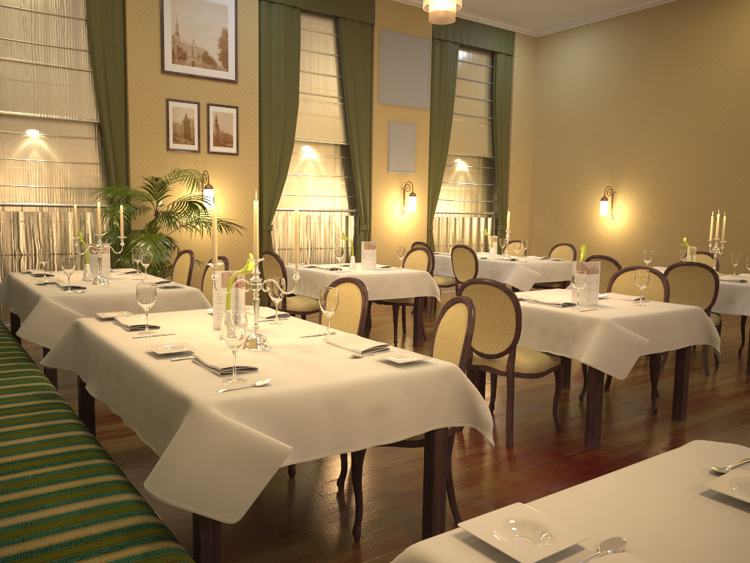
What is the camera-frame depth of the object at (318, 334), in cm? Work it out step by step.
Edge pixels: (300, 337), (335, 332)
Real size across the line of sight ≈ 16.1 cm
Size in pixels = √((335 − 300)² + (337 − 332)²) = 35 px
Focal length ≈ 650 px
Distance = focal length × real size ÷ size in pixels = 650 × 16.1 ÷ 35 = 299.0 cm
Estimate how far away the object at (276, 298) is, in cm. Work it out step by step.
Edge pixels: (268, 279), (278, 323)
Real size across the line of sight ≈ 22.4 cm
Size in pixels = √((278 − 268)² + (323 − 279)²) = 45 px
Distance = focal length × real size ÷ size in pixels = 650 × 22.4 ÷ 45 = 323.6 cm
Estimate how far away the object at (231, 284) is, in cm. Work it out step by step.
Edge pixels: (253, 256), (220, 330)
Real size across the line of sight ≈ 35.5 cm
Size in pixels = √((253 − 220)² + (330 − 256)²) = 81 px
Distance = focal length × real size ÷ size in pixels = 650 × 35.5 ÷ 81 = 284.9 cm
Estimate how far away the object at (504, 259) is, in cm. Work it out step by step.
Edge pixels: (494, 258), (517, 259)
Real size across the line of sight ≈ 29.0 cm
Size in pixels = √((517 − 494)² + (259 − 258)²) = 23 px
Distance = focal length × real size ÷ size in pixels = 650 × 29.0 ÷ 23 = 819.6 cm
